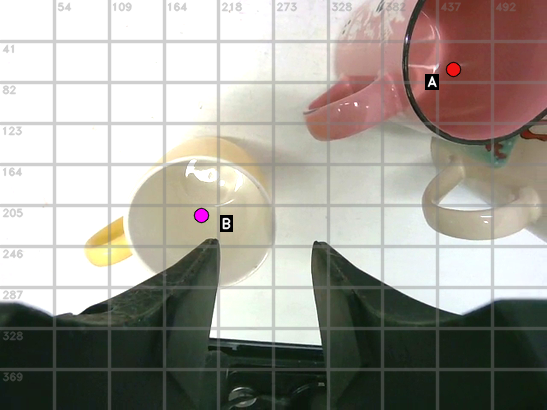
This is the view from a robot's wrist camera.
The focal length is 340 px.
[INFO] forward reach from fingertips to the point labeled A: 141 mm
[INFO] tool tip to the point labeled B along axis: 84 mm
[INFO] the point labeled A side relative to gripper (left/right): Right
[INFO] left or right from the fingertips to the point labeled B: Left
